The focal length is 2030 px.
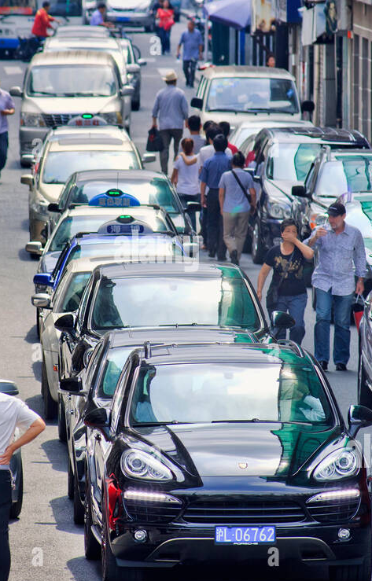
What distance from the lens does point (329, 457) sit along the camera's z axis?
12.4 m

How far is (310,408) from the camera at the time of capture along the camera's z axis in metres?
12.9

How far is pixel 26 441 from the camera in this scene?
12239 millimetres

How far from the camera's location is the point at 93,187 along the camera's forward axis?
26046 mm

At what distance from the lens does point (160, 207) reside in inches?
911

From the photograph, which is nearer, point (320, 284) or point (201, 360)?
point (201, 360)

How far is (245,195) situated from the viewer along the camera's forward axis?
82.2 ft

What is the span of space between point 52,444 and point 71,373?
1472 millimetres

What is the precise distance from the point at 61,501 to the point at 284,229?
5.33 meters

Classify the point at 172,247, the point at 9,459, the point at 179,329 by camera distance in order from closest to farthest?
1. the point at 9,459
2. the point at 179,329
3. the point at 172,247

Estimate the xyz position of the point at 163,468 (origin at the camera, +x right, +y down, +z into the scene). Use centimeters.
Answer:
(-14, 108, 1221)

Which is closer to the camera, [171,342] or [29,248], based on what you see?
[171,342]

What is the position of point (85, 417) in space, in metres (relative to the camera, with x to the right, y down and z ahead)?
(-0.65, 0.82, 13.16)

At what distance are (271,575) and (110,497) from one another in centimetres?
137

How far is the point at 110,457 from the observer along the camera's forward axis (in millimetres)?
12535

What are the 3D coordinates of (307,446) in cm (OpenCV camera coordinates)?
(75, 96, 1248)

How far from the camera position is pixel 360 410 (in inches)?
515

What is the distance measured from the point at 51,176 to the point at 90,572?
16.6 meters

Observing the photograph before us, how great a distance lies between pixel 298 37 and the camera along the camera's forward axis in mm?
50287

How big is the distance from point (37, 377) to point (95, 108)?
1745cm

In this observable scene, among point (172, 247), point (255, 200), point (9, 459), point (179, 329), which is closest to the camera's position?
point (9, 459)

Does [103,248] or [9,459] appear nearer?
[9,459]

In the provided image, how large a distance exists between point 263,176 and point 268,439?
15.8 m
